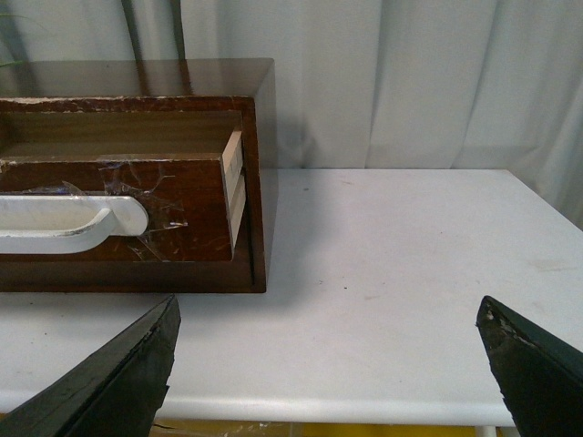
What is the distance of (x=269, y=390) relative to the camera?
0.302m

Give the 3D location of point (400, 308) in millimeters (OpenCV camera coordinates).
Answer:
(115, 90, 382)

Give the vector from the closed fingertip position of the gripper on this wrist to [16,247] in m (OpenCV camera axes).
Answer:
(-0.170, -0.008, 0.111)

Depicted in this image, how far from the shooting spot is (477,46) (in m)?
0.549

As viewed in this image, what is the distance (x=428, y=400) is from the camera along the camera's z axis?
11.49 inches

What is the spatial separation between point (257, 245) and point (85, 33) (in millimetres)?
464

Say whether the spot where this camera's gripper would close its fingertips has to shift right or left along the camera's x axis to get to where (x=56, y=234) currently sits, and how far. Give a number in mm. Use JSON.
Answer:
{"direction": "left", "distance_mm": 144}

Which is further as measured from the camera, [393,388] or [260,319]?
[260,319]

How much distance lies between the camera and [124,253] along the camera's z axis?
255mm

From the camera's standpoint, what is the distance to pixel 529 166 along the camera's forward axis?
66.2 cm

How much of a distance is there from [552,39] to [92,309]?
73.2 centimetres

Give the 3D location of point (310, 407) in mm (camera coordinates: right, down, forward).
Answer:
(15, 149, 291)

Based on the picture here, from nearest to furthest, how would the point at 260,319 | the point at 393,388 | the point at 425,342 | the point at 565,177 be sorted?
1. the point at 393,388
2. the point at 425,342
3. the point at 260,319
4. the point at 565,177

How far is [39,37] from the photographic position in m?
0.562

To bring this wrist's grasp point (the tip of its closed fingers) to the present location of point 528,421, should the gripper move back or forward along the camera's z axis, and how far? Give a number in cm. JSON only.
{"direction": "back", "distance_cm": 1.8}

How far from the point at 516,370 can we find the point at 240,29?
589mm

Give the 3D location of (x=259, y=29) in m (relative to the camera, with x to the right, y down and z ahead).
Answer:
(-0.050, -0.297, 0.553)

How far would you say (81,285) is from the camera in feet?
1.303

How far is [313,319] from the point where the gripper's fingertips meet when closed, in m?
0.281

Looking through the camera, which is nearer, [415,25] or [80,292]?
[80,292]

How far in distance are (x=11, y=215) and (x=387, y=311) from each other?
1.090ft

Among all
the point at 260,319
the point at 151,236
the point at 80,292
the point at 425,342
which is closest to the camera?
the point at 151,236

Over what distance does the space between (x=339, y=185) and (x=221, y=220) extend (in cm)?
41.9

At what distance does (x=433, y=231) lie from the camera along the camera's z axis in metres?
0.509

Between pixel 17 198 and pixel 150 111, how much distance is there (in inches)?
4.65

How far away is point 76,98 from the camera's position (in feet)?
0.961

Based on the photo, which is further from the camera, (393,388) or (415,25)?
(415,25)
